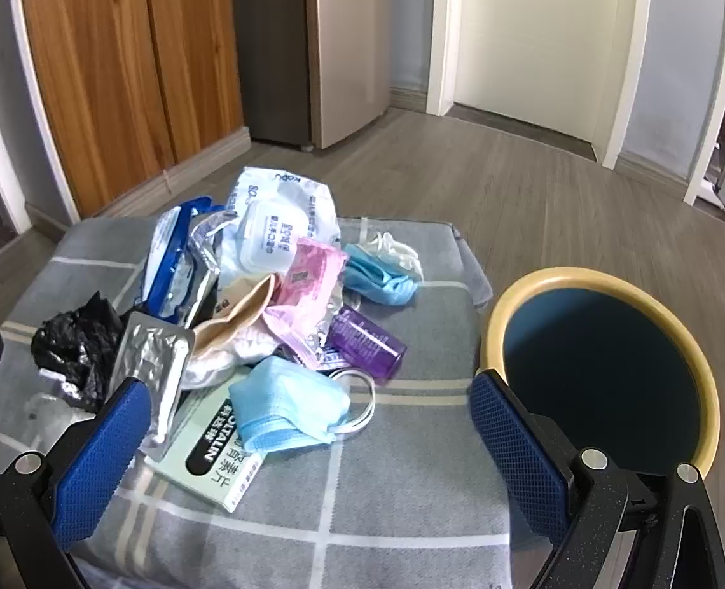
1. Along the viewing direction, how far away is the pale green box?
~23.4cm
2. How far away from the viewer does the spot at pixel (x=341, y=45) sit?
~97.3cm
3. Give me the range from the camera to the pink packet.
~30.3cm
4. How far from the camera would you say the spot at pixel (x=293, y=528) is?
~21.8cm
